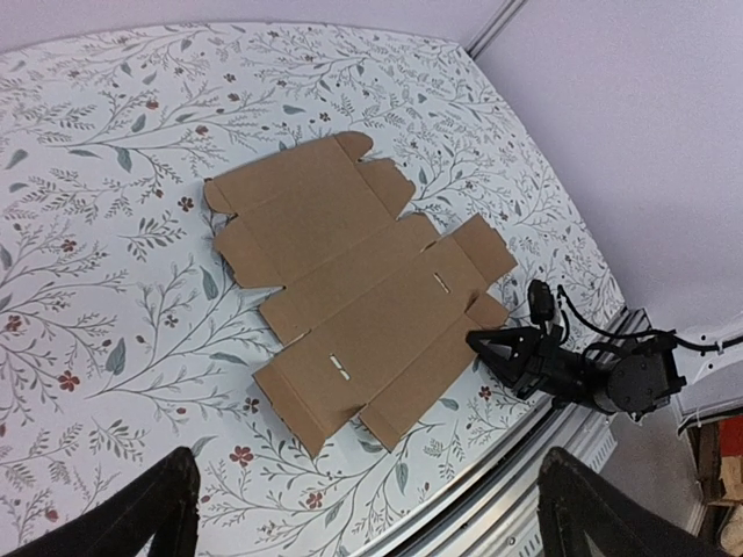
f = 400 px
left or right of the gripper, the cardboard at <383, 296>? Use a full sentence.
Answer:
Horizontally, the cardboard at <383, 296> is offset from the gripper to the right.
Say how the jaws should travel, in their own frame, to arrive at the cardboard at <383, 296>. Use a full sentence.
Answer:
Shift 0.6 in to the right, 4.7 in down and 12.6 in forward.
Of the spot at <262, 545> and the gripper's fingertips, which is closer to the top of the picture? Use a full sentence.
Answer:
The gripper's fingertips are closer to the top edge than the spot at <262, 545>.
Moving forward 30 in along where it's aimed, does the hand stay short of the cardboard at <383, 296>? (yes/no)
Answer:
No.
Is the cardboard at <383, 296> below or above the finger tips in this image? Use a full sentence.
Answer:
The cardboard at <383, 296> appears above the finger tips in the image.
